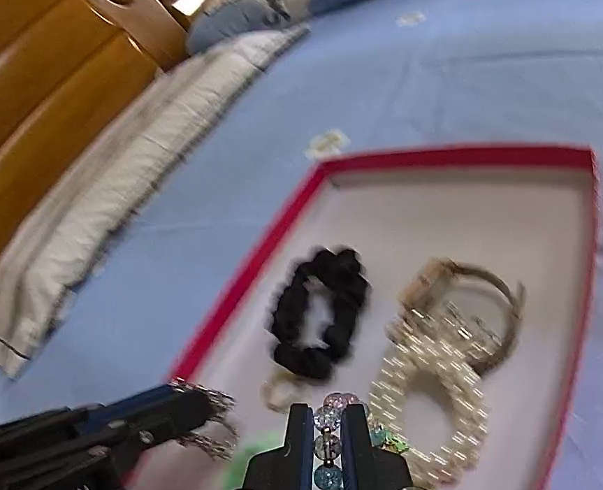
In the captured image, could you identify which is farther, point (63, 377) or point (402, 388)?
point (63, 377)

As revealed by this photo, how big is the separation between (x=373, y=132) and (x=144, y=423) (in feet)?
1.035

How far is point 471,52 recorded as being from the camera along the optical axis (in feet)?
1.346

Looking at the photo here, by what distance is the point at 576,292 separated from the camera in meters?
0.183

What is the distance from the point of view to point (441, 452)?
0.153 metres

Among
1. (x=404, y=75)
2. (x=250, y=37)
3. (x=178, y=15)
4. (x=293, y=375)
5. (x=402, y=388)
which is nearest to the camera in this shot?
(x=402, y=388)

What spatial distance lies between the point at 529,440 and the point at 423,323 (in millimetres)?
76

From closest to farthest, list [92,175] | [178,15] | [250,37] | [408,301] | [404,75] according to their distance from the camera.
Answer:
1. [408,301]
2. [404,75]
3. [92,175]
4. [250,37]
5. [178,15]

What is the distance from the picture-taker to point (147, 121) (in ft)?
2.160

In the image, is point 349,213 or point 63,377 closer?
point 349,213

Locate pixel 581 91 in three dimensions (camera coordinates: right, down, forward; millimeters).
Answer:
(225, -135, 285)

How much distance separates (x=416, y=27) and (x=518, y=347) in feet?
1.650

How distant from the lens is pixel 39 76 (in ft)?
2.626

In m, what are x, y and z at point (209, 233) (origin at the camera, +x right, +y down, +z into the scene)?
(-0.088, -0.012, 0.410)

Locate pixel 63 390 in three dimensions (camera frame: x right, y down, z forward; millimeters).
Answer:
(-238, 134, 360)

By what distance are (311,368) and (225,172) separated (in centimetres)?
32.8

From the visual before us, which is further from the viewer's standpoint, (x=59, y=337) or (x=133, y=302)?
(x=59, y=337)

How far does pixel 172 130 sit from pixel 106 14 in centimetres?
58.3

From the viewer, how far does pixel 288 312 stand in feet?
0.799

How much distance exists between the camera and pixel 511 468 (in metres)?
0.143

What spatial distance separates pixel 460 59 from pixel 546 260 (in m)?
0.294

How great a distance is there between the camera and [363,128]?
401 millimetres

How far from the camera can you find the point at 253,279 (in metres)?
0.297
